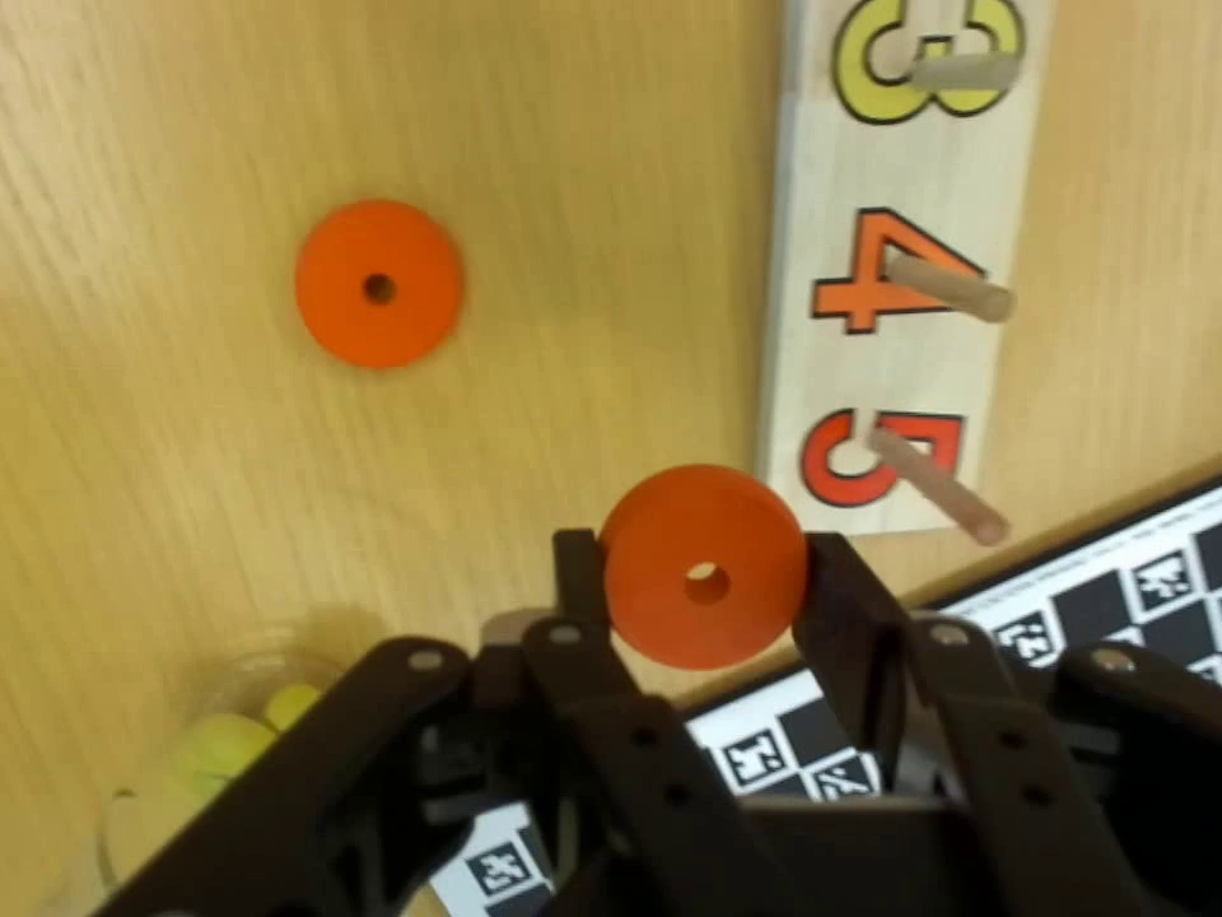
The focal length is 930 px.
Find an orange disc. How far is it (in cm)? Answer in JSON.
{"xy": [379, 263], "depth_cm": 20.4}
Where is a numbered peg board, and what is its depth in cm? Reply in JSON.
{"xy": [900, 180], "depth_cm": 20.5}
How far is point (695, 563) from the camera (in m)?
0.162
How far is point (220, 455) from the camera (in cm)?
22.5
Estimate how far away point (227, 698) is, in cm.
24.9
